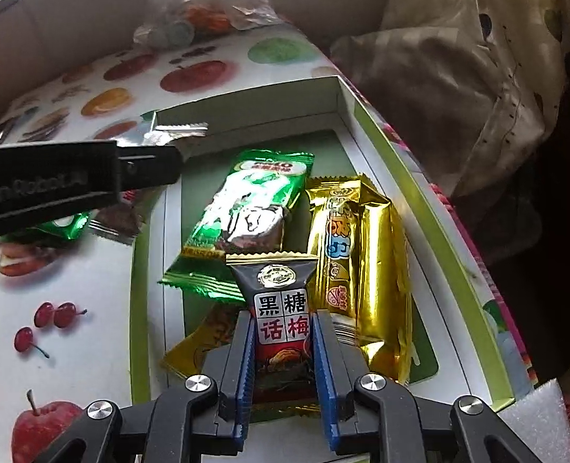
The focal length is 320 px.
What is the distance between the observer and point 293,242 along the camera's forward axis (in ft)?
0.56

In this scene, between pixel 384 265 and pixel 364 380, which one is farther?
pixel 384 265

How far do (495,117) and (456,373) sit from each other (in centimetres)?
45.7

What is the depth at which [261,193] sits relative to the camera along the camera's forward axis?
0.18 meters

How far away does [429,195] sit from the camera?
19.7 centimetres

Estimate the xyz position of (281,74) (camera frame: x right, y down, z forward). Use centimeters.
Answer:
(-0.3, -16.7, 31.6)

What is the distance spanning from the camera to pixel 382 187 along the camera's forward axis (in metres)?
0.20

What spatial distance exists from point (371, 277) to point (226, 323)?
0.221 feet

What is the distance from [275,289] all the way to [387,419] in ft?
0.21

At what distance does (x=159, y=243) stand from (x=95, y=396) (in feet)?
0.34

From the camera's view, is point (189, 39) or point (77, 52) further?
point (77, 52)

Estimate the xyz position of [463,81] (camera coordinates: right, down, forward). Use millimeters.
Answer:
(291, -246, 429)

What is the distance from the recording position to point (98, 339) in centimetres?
15.7

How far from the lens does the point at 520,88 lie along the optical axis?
14.27 inches

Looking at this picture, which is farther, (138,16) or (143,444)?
(138,16)

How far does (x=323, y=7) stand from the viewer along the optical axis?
0.51 m

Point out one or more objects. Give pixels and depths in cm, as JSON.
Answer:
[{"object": "crinkly foil snack packet", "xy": [360, 268], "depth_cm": 14.6}, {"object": "shallow cardboard box", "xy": [481, 316], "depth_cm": 11.3}]

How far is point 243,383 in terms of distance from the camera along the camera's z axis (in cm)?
7.8
